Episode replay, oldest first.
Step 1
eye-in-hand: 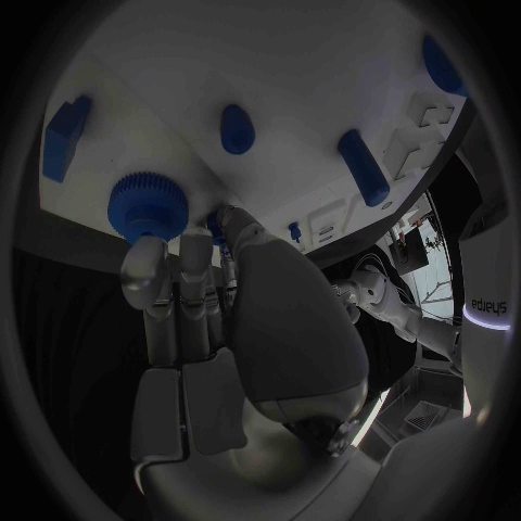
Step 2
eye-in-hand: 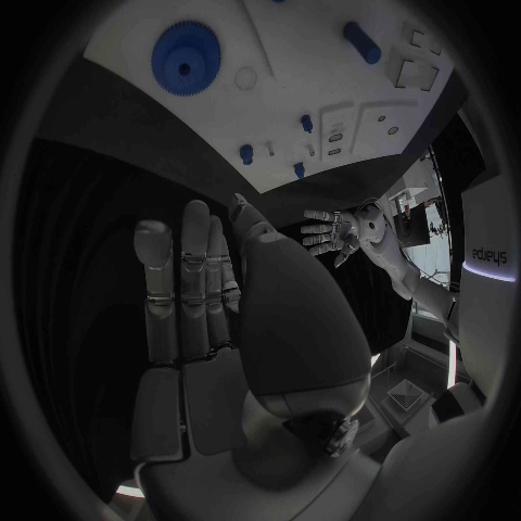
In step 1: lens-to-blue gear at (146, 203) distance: 2.9 inches.
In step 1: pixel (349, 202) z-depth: 6.6 inches.
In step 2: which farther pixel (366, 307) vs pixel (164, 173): Pixel (366, 307).
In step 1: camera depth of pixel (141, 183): 2.6 inches.
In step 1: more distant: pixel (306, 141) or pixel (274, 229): Pixel (274, 229).
